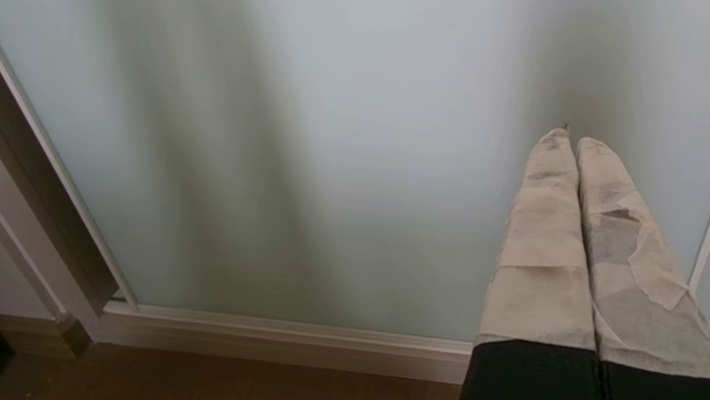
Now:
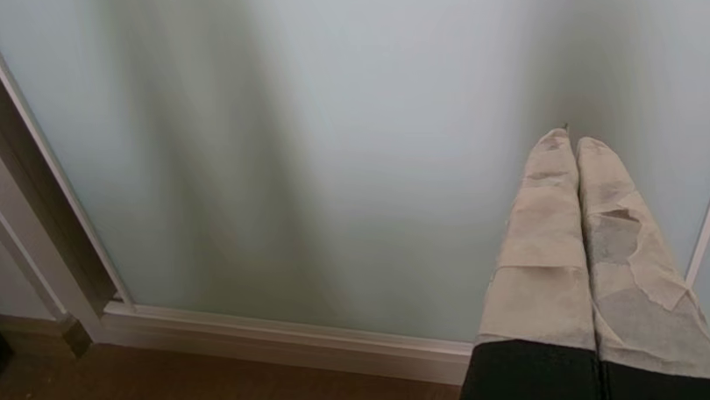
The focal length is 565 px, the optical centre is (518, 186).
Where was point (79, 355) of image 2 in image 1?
[78, 355]
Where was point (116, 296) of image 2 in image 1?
[116, 295]
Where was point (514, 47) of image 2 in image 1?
[516, 45]
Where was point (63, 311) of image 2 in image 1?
[62, 311]
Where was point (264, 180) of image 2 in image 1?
[264, 179]
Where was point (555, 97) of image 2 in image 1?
[558, 96]
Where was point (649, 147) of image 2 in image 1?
[652, 146]
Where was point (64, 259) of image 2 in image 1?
[64, 258]
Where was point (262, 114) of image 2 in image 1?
[263, 113]
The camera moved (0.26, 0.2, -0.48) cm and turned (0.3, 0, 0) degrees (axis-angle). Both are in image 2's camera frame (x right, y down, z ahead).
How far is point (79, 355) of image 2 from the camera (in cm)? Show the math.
Match in image 1: (78, 355)
Lens distortion: small
Without the rotation = (78, 355) rotated by (-0.3, 0, 0) degrees = (77, 358)
Shift in y = 358 - 355 = 3 px, too small to triangulate
Depth ≈ 90.8 cm
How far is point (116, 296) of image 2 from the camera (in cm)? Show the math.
Match in image 1: (116, 295)
Lens distortion: small
Without the rotation = (116, 295) rotated by (-0.3, 0, 0) degrees = (116, 298)
Shift in y = 298 - 296 = 2 px, too small to triangulate
Depth ≈ 91.7 cm
